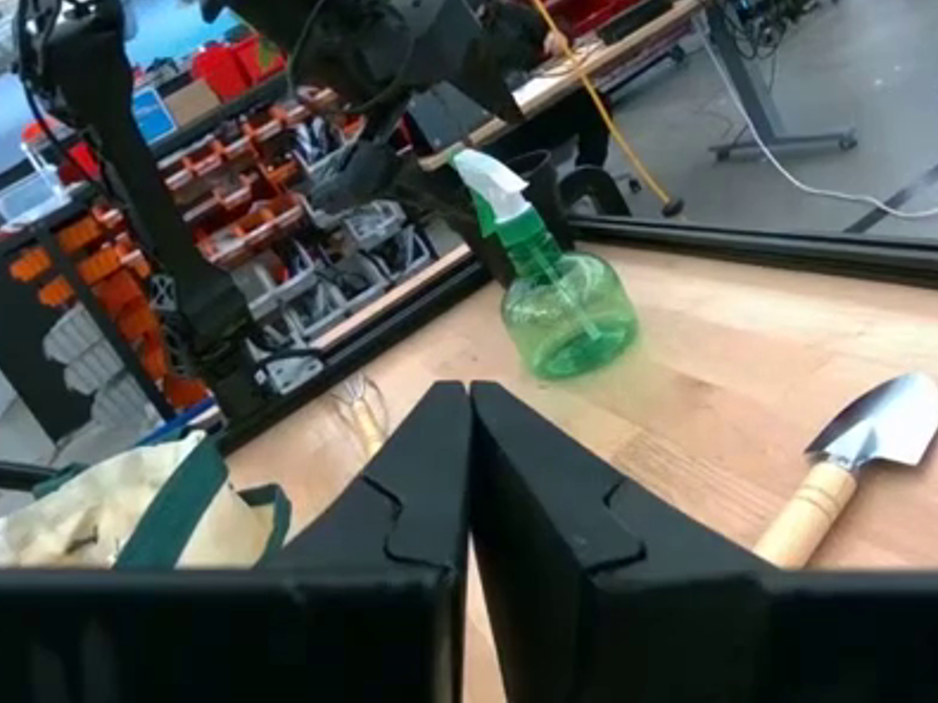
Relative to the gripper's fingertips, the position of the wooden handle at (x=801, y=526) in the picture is lower.
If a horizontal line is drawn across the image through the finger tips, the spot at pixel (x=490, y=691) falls below it.
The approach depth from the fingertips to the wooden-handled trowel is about 191 millimetres.
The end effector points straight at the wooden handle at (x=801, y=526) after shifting 152 millimetres to the right and 139 millimetres down.
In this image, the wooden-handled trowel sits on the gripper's right.
